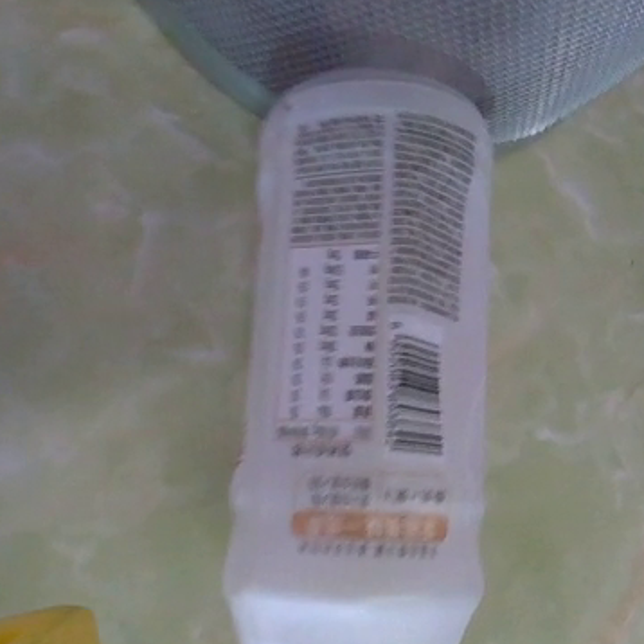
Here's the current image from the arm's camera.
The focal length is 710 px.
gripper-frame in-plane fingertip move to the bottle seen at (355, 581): Left 0.2 in, then down 1.6 in.
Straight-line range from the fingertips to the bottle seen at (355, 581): 2.4 in.
